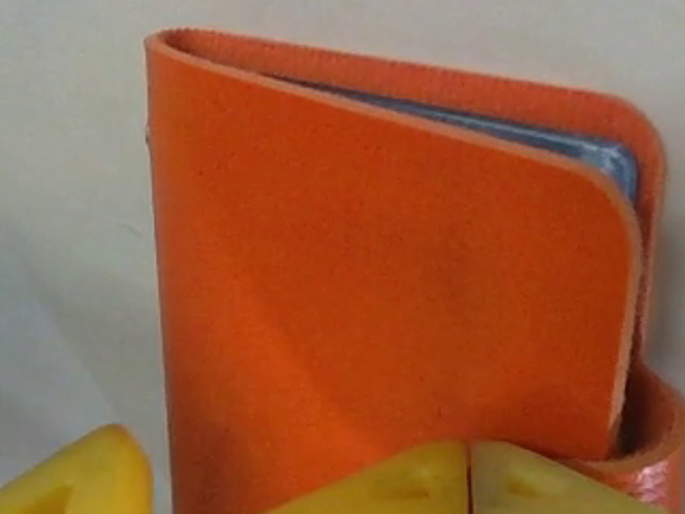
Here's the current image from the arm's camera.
Q: distance camera pixel column 472, row 135
Answer in a sentence.
A: Pixel column 472, row 135 sits about 86mm away.
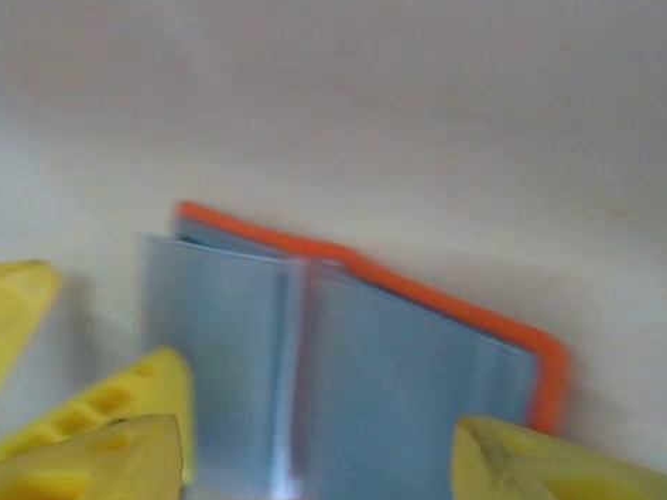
Q: distance camera pixel column 599, row 205
Answer in a sentence.
A: Pixel column 599, row 205 sits about 131mm away.
